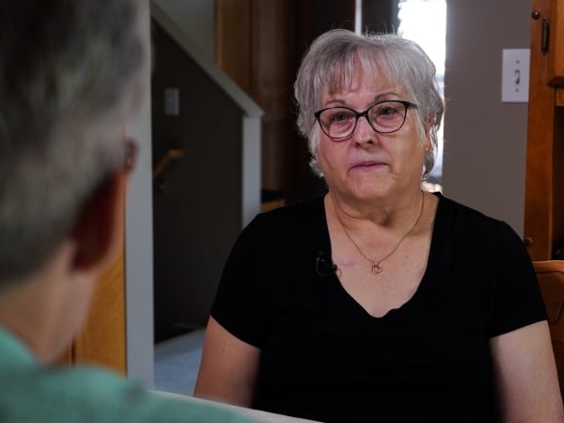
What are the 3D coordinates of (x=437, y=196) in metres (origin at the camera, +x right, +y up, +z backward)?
(0.29, 0.03, -1.79)

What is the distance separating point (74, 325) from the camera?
0.55 meters

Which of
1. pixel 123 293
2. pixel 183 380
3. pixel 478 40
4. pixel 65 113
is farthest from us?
pixel 183 380

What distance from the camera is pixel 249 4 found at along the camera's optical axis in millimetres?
4952

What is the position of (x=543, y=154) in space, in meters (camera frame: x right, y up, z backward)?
(0.59, 0.13, -2.16)

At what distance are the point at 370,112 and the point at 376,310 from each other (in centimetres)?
35

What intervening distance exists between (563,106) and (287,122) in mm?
3040

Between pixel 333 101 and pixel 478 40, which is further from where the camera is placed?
pixel 478 40

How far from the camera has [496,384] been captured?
5.32ft

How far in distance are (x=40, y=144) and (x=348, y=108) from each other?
4.10ft

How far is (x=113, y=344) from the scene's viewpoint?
180 cm

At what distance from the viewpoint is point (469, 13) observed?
2.86 meters

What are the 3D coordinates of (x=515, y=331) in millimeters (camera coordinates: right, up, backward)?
(388, -201, -1602)

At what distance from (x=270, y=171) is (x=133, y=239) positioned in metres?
3.03

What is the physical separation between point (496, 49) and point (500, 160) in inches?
13.0

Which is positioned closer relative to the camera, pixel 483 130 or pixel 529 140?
pixel 529 140

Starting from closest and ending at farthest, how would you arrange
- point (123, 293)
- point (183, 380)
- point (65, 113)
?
point (65, 113) → point (123, 293) → point (183, 380)

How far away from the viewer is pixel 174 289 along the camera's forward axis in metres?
4.71

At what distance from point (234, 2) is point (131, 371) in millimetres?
3221

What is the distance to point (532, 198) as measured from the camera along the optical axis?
2.20m

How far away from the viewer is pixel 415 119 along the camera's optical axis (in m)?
1.71

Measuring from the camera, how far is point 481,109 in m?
2.87

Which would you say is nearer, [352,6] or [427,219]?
[427,219]
